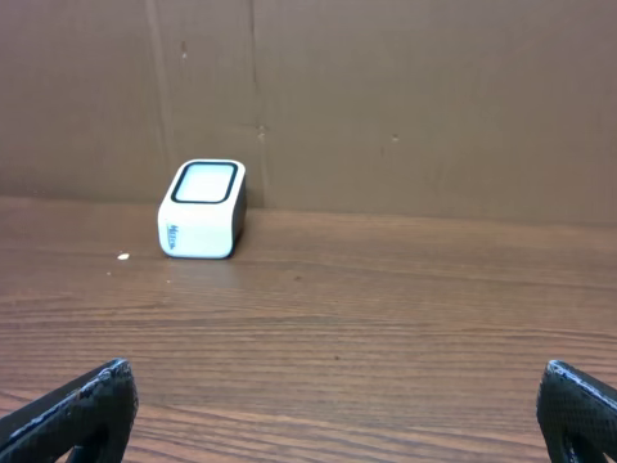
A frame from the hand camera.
What's the distance to the point at [4, 62] from the camera position (centimeters)?
=> about 63.4 cm
Tell me which of the point at [203, 174] and the point at [341, 202] is more distant from the lens.
=> the point at [341, 202]
Relative to the camera, is the point at [163, 394] nearer than the point at [395, 310]?
=> yes
Identify the one closer to the camera: the point at [64, 32] or the point at [90, 389].
=> the point at [90, 389]
Distance between the point at [4, 62] and the point at [341, 202] please
In centimeters, please.
=> about 53.7 cm
Can you estimate how far the point at [64, 32] is from the point at [163, 394] (centimeters)?
=> about 53.8 cm
